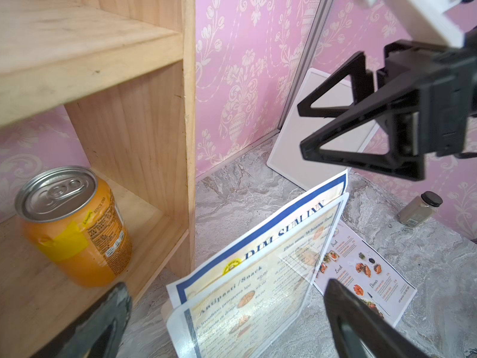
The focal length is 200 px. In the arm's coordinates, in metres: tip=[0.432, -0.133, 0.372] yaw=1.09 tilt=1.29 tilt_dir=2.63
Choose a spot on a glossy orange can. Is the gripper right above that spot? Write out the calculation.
Glossy orange can: pixel (65, 204)
Spot straight below the gripper: (210, 350)
Offset right in the picture ≈ -0.119 m
Offset up in the picture ≈ 0.061 m
Picture right, in the arm's axes = (cos(yaw), sin(yaw)) = (cos(1.09), sin(1.09)) = (0.462, 0.887)
Picture up, in the arm's axes = (-sin(yaw), cos(yaw)) = (-0.887, 0.462)
Move = offset right × picture right + offset up × picture up = -0.119 × (0.462, 0.887) + 0.061 × (-0.887, 0.462) = (-0.109, -0.077) m
New position = tip + move = (0.432, -0.133) + (-0.109, -0.077) = (0.323, -0.210) m
Distance to move = √((-0.109)² + (-0.077)²) = 0.133 m
Lined up (within 0.02 m)? 0.133 ≥ 0.02, so no
